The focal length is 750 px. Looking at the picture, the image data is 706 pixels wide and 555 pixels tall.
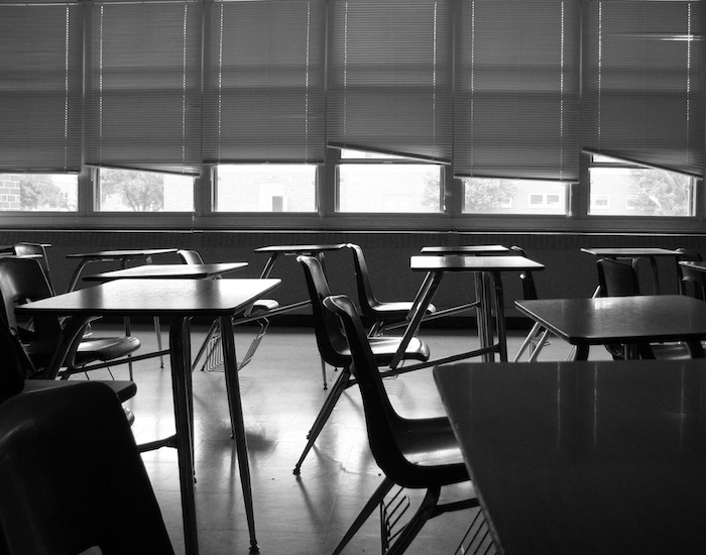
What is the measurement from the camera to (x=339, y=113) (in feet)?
23.5

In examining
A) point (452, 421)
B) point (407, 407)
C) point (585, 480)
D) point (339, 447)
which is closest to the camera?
point (585, 480)

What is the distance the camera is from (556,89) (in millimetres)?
7012

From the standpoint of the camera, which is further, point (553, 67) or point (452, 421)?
point (553, 67)

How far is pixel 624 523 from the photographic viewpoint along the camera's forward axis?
1.95 ft

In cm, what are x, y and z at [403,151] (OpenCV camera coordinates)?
(48, -118, 711)

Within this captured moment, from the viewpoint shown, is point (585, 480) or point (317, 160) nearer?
point (585, 480)

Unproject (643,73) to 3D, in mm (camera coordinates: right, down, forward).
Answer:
(2686, -1885, 6965)

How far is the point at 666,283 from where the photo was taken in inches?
268

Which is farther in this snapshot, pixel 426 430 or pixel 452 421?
pixel 426 430

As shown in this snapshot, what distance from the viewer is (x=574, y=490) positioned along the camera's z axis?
673 mm

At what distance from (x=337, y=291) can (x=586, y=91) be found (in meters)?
2.96

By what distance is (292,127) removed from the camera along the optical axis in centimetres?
719

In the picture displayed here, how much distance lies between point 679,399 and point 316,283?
199 cm

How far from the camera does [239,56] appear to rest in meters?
7.25

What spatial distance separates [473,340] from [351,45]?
303 centimetres

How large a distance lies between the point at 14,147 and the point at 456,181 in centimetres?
437

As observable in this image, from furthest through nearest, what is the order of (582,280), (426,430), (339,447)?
(582,280)
(339,447)
(426,430)

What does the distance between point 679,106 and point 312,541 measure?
6.14 meters

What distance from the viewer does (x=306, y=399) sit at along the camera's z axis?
409 cm

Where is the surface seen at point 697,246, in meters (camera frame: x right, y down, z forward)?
(3.08, -0.27, 6.74)

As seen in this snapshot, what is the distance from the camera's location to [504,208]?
7.17 m

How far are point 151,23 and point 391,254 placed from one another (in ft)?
10.7
